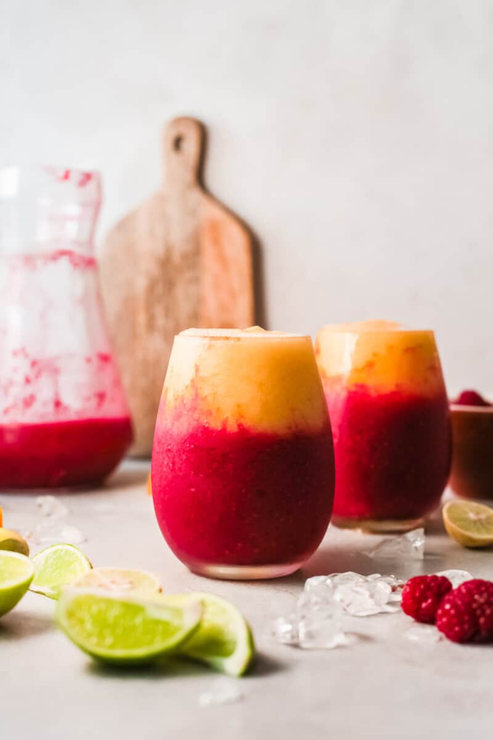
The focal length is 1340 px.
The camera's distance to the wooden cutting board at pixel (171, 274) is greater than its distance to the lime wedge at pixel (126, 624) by 50.6 centimeters.
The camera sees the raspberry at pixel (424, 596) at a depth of 58.3 centimeters.
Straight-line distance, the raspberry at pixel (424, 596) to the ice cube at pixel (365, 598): 3.0 centimeters.
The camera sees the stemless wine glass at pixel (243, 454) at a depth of 61.6 centimeters.
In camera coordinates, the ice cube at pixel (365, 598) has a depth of 60.1 centimeters.
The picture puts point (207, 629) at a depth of 54.3 centimeters.
